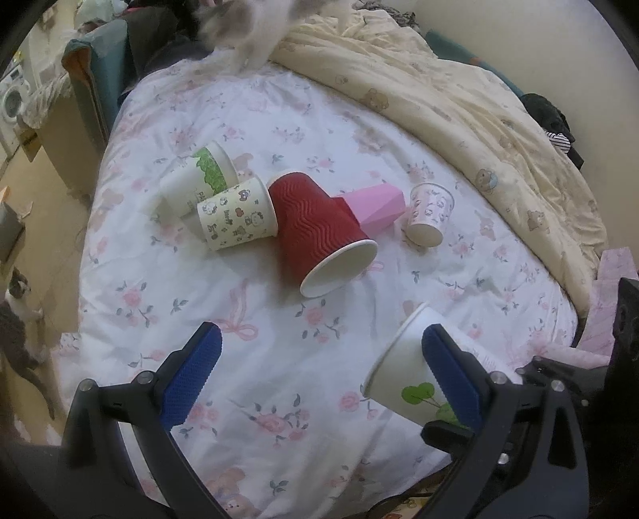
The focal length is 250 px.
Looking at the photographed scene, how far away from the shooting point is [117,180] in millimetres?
238

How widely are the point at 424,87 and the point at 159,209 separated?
64.5 cm

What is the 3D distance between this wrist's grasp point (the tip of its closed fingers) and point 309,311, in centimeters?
12.3

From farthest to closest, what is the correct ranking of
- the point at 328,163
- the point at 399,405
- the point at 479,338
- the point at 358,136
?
the point at 358,136 > the point at 328,163 > the point at 479,338 > the point at 399,405

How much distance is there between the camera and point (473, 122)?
1.593 ft

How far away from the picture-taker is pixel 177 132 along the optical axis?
1.044ft

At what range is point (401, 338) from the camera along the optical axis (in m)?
0.113

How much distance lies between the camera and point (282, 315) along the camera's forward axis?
0.788 ft

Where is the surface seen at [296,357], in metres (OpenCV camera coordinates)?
(-0.024, 0.097, 0.222)

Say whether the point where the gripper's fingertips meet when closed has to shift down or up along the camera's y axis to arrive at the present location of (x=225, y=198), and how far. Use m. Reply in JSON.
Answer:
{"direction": "up", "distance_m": 0.090}

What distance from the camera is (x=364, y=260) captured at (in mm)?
249

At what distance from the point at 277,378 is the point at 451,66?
41.85 inches

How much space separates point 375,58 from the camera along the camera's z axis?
0.552 m

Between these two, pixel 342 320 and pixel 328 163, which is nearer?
pixel 342 320

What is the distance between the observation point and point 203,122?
0.337m

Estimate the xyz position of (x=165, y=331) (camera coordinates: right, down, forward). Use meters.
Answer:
(-0.149, 0.073, 0.195)

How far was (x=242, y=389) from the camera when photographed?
0.627ft

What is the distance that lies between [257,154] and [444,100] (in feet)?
1.638

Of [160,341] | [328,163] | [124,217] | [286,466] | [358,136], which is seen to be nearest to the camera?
[286,466]

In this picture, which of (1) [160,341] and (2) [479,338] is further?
(2) [479,338]

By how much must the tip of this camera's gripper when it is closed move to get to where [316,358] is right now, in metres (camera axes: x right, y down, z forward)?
(-0.004, 0.066, 0.096)

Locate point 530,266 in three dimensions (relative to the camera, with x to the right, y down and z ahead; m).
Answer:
(0.411, 0.020, 0.354)

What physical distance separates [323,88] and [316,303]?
1.604 feet

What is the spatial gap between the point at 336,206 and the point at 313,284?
0.079 metres

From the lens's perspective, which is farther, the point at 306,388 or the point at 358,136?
the point at 358,136

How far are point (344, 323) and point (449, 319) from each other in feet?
0.464

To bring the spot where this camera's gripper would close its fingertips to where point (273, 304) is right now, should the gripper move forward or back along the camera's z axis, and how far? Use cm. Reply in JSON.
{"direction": "forward", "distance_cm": 11.2}
